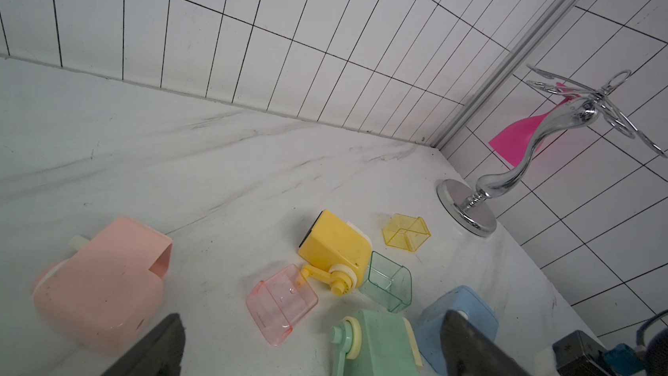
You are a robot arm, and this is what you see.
Depth aside, aligning with the green sharpener at pixel [381, 356] needs a move of 7.2 centimetres right and 16.1 centimetres down.
Right now, the pink sharpener at pixel [101, 286] is 16.9 centimetres from the gripper tips.
Along the camera's viewing axis, the green sharpener at pixel [381, 356] is 24.2 centimetres out.
